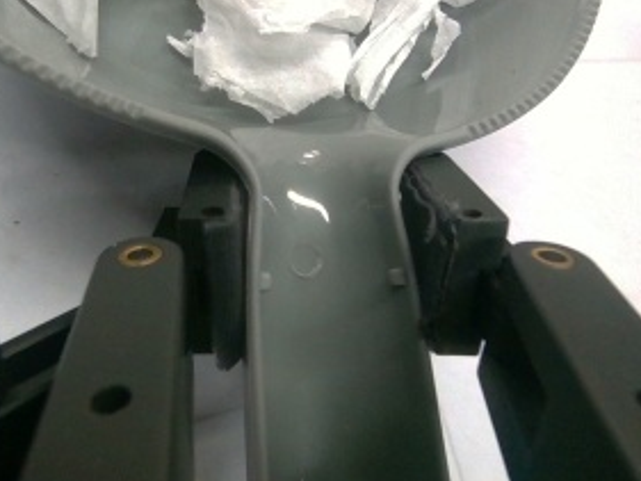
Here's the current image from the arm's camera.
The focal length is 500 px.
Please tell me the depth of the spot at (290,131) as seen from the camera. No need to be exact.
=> ~11 cm.
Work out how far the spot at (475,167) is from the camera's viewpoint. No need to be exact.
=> ~16 cm.
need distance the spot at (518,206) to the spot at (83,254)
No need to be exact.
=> ~13 cm.
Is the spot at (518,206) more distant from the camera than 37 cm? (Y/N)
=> N.
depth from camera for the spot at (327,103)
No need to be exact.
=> ~11 cm.
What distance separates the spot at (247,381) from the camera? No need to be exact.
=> ~8 cm.
